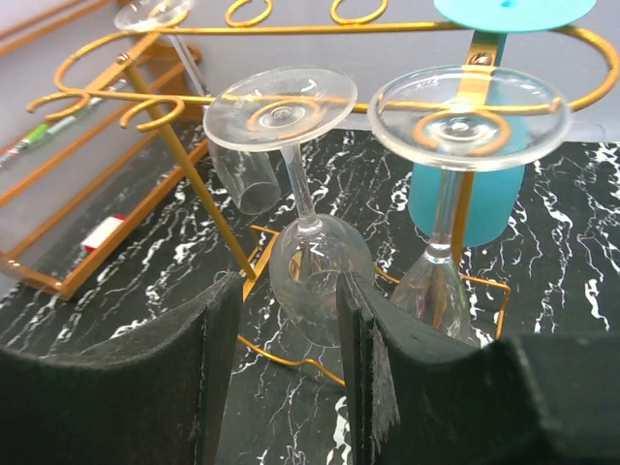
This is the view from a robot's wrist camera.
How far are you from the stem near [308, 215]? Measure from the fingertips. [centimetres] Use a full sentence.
The stem near [308, 215] sits 8 cm from the gripper's fingertips.
